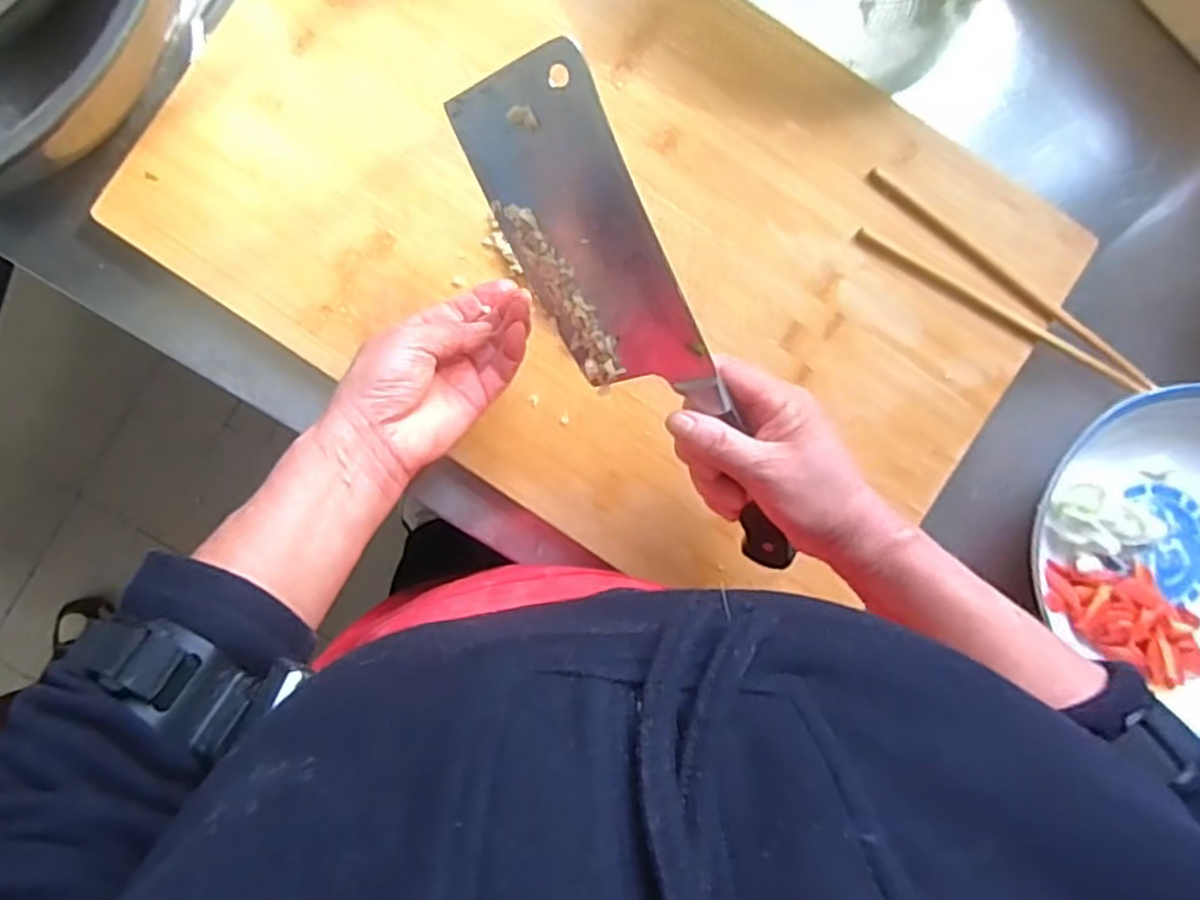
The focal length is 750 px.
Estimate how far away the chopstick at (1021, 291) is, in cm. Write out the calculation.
Edges: (866, 178), (1143, 390)
Physical size ~ 22.7 cm
Apparent size = sqrt((1143 - 866)**2 + (390 - 178)**2) = 349 px
Depth = focal length * physical size / apparent size = 750 * 22.7 / 349 = 48.8 cm
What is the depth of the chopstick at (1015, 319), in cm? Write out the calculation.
Edges: (854, 233), (1138, 388)
Physical size ~ 21.1 cm
Apparent size = sqrt((1138 - 854)**2 + (388 - 233)**2) = 324 px
Depth = focal length * physical size / apparent size = 750 * 21.1 / 324 = 48.8 cm
